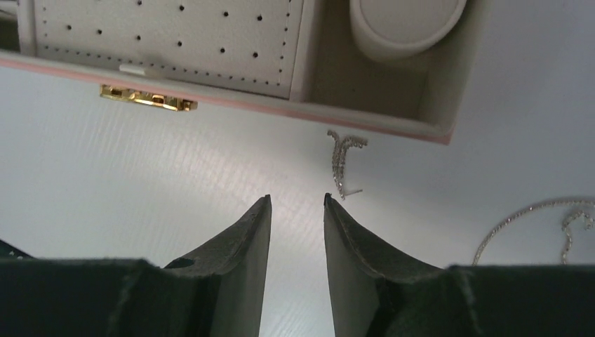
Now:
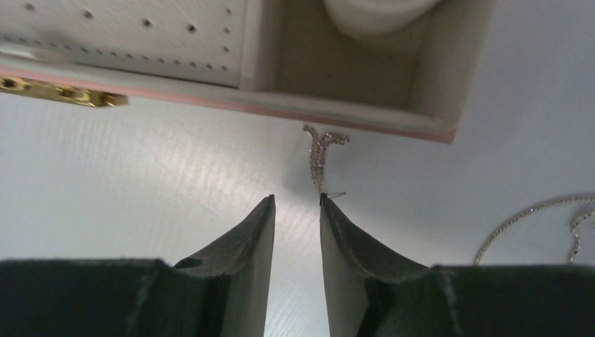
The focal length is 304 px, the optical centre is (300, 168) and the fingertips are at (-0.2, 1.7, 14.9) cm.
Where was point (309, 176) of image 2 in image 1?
[331, 174]
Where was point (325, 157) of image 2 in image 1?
[345, 158]
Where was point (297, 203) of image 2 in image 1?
[318, 197]
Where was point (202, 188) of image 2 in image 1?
[237, 182]
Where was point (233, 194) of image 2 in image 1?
[264, 188]
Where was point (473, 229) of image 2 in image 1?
[474, 226]
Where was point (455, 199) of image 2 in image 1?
[458, 198]
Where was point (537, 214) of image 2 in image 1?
[532, 214]
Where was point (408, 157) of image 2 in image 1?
[416, 160]
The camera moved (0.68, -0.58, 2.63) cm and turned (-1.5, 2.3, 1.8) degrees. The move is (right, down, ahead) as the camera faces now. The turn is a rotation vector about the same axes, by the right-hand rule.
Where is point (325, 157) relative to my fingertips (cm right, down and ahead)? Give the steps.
Same point in image 1: (345, 158)
Lens distortion: small
Without the rotation = (345, 158) rotated by (1.5, -2.3, -1.8) degrees = (332, 149)
Shift in y = 149 - 157 = -8 px, too small to triangulate
Depth by eye ≈ 16.0 cm
Right of the camera = (x - centre x) * depth / focal length = (325 - 300) * 16.0 / 304 = 1.3 cm
Down from the camera = (y - centre y) * depth / focal length = (157 - 168) * 16.0 / 304 = -0.6 cm
Offset = (right, down, depth) - fingertips = (1.3, -0.6, 16.0) - (-0.2, 1.7, 14.9) = (1.5, -2.3, 1.1) cm
If I closed now, would that point be between the fingertips? no
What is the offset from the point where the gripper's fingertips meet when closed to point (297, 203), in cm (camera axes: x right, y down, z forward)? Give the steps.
Same point in image 1: (318, 197)
Lens distortion: small
Without the rotation = (318, 197) rotated by (1.5, -2.3, -1.8) degrees = (307, 189)
Shift in y = 189 - 203 = -14 px
Pixels from centre = 189 - 168 = 21 px
Depth = (focal length * move down - pixels from centre * move ahead) / shift = (304 * (-0.58) - 21 * 2.63) / (-14) = (-176.32 - 55.23) / (-14) = -231.55 / (-14) = 16.5 cm
Right of the camera = (x - centre x) * depth / focal length = (297 - 300) * 16.5 / 304 = -0.2 cm
Down from the camera = (y - centre y) * depth / focal length = (203 - 168) * 16.5 / 304 = 1.9 cm
Offset = (right, down, depth) - fingertips = (-0.2, 1.9, 16.5) - (-0.2, 1.7, 14.9) = (0.0, 0.2, 1.6) cm
If I closed now, would that point be between the fingertips? maybe
